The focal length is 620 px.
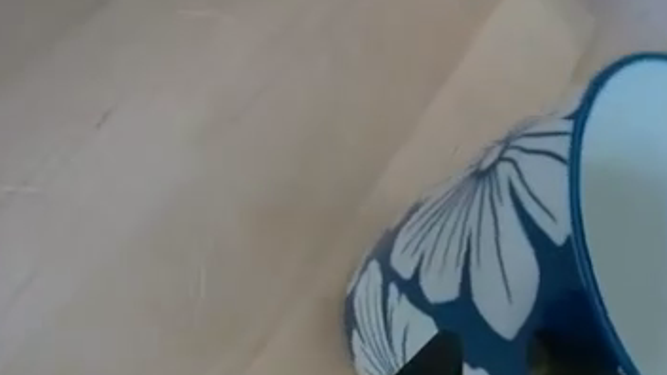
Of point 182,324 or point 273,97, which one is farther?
point 273,97

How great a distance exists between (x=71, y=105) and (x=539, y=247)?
0.431 feet

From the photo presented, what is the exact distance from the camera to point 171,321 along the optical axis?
6.53 inches

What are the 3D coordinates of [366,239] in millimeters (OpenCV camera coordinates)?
(11, 17, 200)

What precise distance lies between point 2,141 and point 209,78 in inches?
2.25

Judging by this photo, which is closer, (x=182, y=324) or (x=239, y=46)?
(x=182, y=324)

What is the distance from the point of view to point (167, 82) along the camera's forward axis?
0.188m

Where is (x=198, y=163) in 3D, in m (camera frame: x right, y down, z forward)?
(-0.038, -0.006, 0.184)

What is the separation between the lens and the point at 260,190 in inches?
7.46

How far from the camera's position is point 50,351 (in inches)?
5.99

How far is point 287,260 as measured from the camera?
18.6cm

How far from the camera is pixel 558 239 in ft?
0.301

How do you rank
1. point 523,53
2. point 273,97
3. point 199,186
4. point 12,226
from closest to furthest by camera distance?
point 12,226
point 199,186
point 273,97
point 523,53

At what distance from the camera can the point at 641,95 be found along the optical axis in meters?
0.116

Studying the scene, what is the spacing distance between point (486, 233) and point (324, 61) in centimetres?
12.2

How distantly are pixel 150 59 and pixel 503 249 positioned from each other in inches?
4.94

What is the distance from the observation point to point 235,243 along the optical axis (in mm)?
181
